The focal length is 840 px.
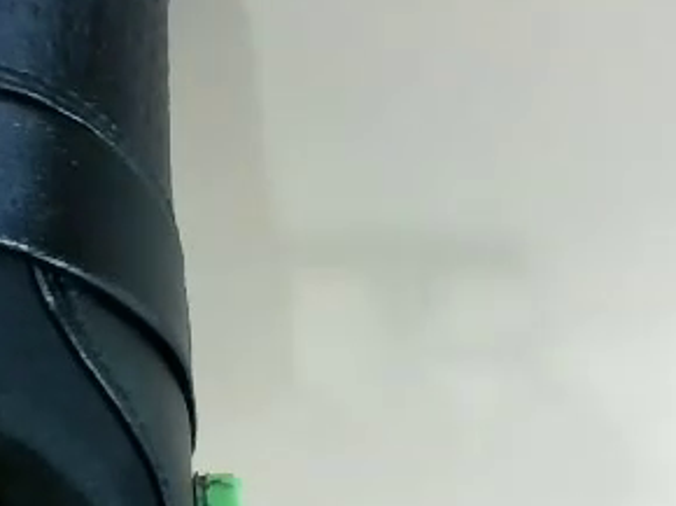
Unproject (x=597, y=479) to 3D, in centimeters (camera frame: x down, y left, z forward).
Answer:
(8.6, -10.3, 31.2)

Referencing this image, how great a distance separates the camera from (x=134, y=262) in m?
0.110

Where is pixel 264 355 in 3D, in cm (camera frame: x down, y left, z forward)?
(3.5, 2.5, 28.4)

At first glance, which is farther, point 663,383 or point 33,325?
point 663,383

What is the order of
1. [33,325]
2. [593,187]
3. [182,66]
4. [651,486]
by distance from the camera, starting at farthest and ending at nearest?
[651,486]
[593,187]
[182,66]
[33,325]

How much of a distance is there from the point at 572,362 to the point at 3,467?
0.223 meters

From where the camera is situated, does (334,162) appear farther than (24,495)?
Yes

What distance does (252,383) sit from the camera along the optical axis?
11.26 inches

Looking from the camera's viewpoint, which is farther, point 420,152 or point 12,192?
point 420,152

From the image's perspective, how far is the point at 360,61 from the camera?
26.7cm

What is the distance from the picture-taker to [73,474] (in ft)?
0.312

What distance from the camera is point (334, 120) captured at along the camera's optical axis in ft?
0.886

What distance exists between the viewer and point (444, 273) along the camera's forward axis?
286 millimetres

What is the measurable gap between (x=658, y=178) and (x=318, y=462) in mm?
158

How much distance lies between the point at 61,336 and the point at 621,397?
25.6 cm

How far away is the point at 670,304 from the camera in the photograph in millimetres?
300

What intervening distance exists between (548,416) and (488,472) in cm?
3.0

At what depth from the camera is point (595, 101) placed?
0.280 m

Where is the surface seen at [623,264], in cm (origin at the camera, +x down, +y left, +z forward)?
(0.4, -10.3, 29.4)

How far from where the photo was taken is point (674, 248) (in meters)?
0.295

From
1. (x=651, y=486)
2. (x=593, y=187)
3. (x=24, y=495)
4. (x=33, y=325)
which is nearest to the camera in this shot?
(x=33, y=325)

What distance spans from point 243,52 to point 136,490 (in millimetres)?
188

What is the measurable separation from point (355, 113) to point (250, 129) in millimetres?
34
